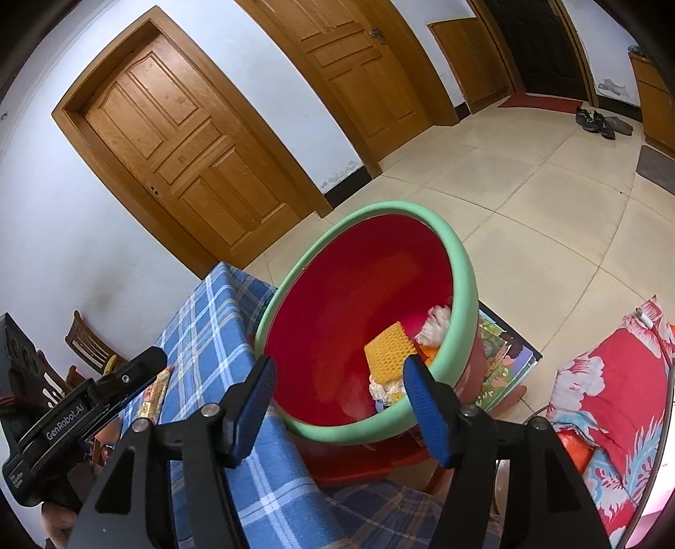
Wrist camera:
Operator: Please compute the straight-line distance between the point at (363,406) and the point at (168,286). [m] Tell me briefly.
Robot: Just about 1.68 meters.
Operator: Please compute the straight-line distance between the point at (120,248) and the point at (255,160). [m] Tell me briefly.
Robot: Just about 1.10 meters.
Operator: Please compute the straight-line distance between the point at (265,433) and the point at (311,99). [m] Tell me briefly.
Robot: Just about 1.68 meters.
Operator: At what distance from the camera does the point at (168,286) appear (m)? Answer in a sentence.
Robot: Its depth is about 1.51 meters.
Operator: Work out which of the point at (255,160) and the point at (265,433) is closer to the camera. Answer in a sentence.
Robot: The point at (265,433) sits closer.
